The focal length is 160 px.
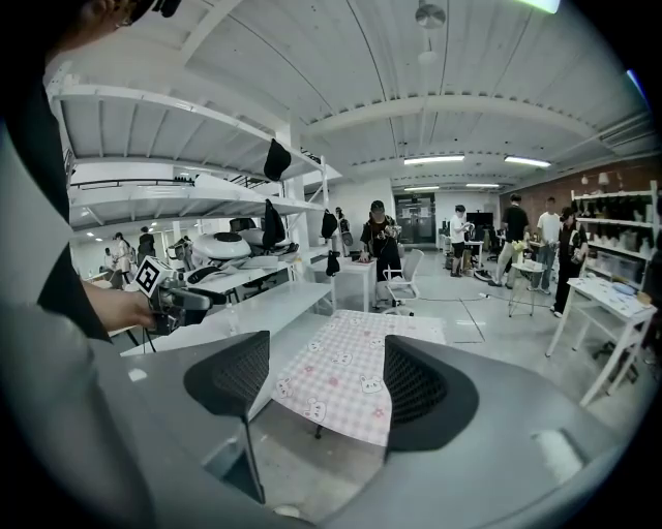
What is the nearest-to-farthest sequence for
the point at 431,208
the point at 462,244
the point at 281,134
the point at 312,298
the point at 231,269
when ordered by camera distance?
the point at 231,269 < the point at 312,298 < the point at 281,134 < the point at 462,244 < the point at 431,208

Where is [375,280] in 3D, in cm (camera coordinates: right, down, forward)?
(62.9, 29.2, 214.2)

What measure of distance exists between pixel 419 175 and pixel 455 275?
3.210 m

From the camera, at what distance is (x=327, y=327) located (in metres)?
0.867

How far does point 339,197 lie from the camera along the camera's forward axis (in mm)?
4862

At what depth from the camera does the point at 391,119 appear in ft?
5.971

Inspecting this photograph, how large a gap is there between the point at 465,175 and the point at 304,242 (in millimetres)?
5382

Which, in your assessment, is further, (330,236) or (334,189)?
(334,189)

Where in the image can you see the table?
[318,431]

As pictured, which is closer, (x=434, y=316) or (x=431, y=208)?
(x=434, y=316)

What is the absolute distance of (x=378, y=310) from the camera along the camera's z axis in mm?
1977

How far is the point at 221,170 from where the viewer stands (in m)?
1.071

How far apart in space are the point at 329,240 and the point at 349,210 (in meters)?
3.599

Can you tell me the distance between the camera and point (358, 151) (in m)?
2.959

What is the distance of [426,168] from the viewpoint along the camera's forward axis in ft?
11.806

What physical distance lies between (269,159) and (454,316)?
255.4cm

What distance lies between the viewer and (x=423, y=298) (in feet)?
7.539

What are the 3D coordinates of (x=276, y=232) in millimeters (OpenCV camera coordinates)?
(-309, -152, 854)
